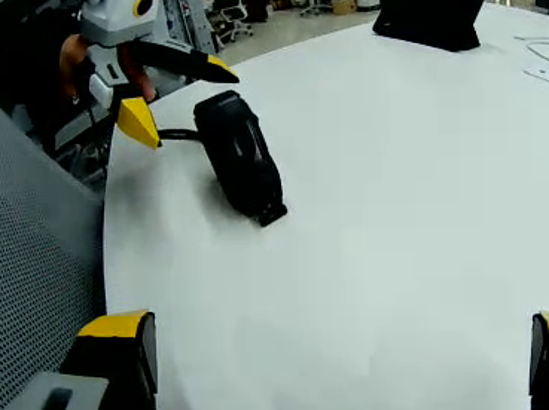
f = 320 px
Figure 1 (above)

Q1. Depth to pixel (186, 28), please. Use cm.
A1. 137

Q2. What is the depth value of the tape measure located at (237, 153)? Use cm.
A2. 23

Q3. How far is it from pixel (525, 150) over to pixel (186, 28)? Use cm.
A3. 158

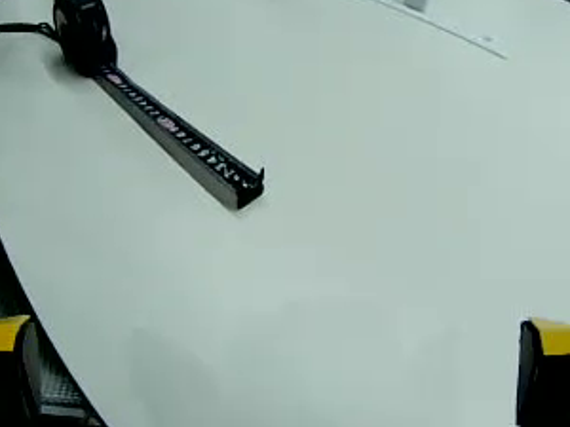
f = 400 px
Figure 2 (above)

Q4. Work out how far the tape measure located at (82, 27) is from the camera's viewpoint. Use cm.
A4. 33

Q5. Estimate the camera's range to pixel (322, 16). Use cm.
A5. 50

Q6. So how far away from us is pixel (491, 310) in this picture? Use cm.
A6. 24

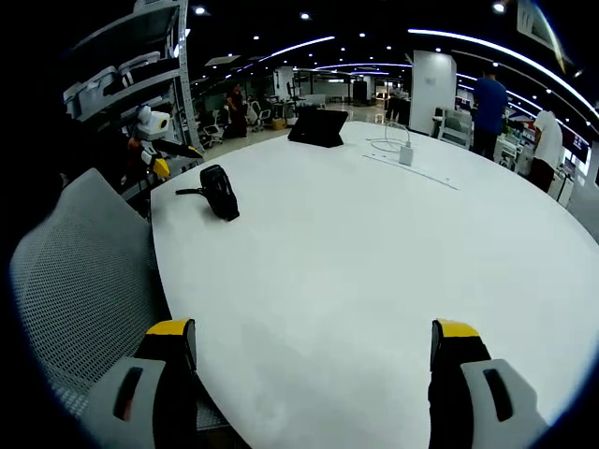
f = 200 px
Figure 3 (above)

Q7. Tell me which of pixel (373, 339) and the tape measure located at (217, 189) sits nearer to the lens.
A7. pixel (373, 339)

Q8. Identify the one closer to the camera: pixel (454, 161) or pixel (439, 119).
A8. pixel (454, 161)

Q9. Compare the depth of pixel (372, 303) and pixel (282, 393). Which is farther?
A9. pixel (372, 303)

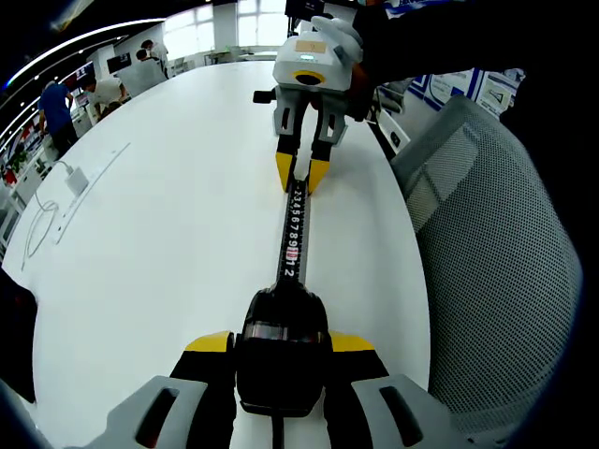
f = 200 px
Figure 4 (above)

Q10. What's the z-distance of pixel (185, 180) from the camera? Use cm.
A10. 25

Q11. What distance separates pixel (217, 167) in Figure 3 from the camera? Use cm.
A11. 32

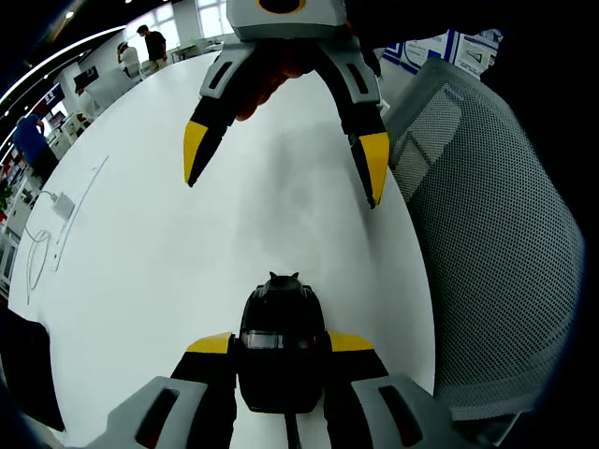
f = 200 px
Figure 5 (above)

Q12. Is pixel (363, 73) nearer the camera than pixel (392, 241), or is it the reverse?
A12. pixel (363, 73)

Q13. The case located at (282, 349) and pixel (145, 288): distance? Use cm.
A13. 18

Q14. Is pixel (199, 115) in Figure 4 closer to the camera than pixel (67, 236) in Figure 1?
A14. no

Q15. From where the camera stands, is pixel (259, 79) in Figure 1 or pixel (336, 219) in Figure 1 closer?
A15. pixel (336, 219) in Figure 1

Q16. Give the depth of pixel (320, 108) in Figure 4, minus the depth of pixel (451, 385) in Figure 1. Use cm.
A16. 7

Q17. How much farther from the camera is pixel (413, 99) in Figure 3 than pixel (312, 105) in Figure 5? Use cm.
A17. 369

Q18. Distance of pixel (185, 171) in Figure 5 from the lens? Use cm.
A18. 14

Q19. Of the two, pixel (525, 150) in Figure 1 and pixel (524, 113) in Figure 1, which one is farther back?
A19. pixel (524, 113) in Figure 1

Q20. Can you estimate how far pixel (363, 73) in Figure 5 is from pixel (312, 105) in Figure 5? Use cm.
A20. 30

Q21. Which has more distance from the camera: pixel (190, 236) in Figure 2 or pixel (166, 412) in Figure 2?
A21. pixel (190, 236) in Figure 2

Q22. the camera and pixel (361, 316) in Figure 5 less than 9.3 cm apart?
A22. no

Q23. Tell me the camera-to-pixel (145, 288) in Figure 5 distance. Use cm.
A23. 17

